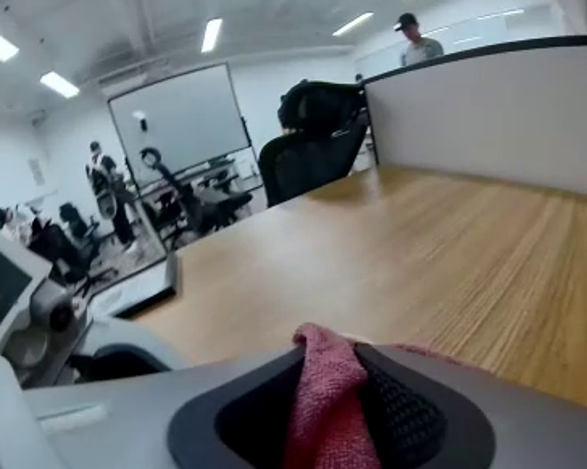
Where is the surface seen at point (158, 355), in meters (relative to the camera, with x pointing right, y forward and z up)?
(-0.098, 0.159, -0.085)

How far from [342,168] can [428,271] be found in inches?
31.54

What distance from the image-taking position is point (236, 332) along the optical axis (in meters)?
0.25

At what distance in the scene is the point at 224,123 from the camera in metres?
2.37

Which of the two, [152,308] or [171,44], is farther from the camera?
[171,44]

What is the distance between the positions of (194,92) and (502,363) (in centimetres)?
278.8

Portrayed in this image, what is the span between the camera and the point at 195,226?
2101mm

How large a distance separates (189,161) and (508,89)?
8.414 ft

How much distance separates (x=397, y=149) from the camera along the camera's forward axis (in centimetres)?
59.1

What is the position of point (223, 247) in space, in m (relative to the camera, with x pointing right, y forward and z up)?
(-0.133, 0.465, -0.024)

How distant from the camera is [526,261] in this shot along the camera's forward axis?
18.0cm

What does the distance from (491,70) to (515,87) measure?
5.6cm

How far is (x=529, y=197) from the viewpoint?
27.0 centimetres

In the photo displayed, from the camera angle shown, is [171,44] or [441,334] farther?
[171,44]

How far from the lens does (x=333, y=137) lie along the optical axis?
29.59 inches

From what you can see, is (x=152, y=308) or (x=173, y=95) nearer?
(x=152, y=308)

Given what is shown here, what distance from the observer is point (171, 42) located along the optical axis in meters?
3.92
